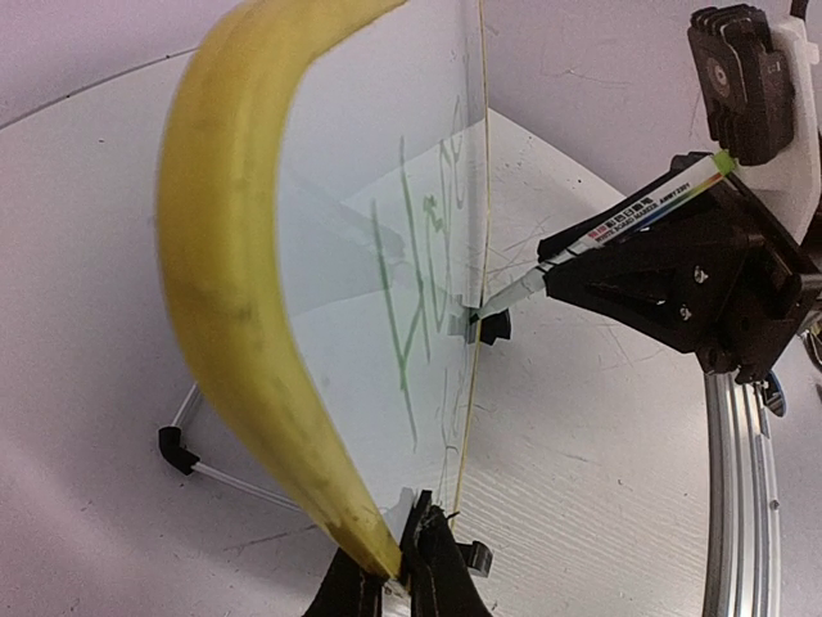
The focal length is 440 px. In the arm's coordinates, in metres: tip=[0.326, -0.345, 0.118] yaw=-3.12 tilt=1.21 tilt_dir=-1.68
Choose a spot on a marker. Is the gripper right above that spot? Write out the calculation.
Marker: pixel (707, 172)
Spot straight below the gripper: (319, 571)
Gap right in the image ≈ 0.103 m
Gap up in the image ≈ 0.107 m
Image right, in the arm's axes = (cos(yaw), sin(yaw)) = (cos(-3.12), sin(-3.12)) = (-1.000, -0.022)
Image up, in the arm's axes = (-sin(yaw), cos(yaw)) = (0.022, -1.000)
Move = gap right × image right + gap up × image up = 0.103 × (-1.000, -0.022) + 0.107 × (0.022, -1.000) = (-0.101, -0.109) m
Target = tip + move = (0.326, -0.345) + (-0.101, -0.109) = (0.225, -0.454) m
Length of the move = √((-0.101)² + (-0.109)²) = 0.149 m
Lined up (within 0.02 m)? 0.149 ≥ 0.02, so no
